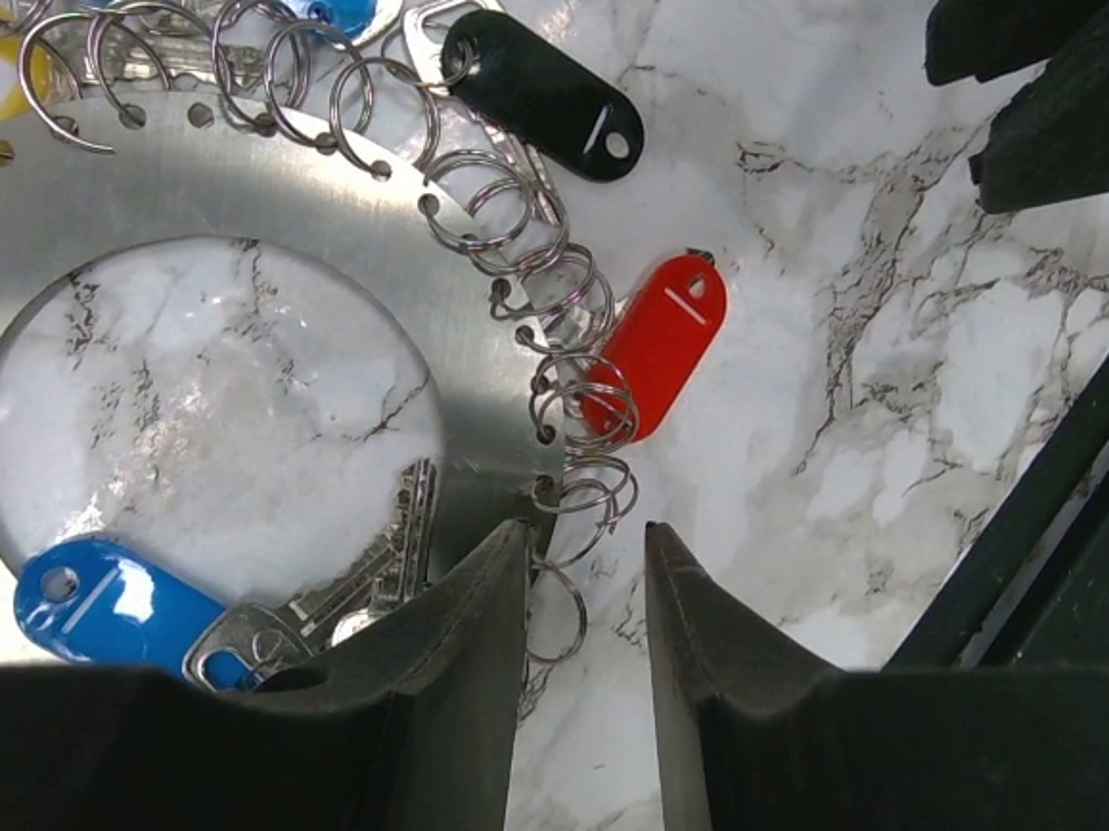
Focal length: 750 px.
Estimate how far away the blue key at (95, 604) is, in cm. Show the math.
Real size ≈ 3.2 cm
Edges: (26, 567), (186, 654)
Apparent size = √((186 - 26)² + (654 - 567)²) = 182 px
Depth = focal length × real size / apparent size = 750 × 3.2 / 182 = 13.2 cm
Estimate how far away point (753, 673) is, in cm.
7.6
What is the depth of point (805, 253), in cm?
19.3
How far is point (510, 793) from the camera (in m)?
0.178
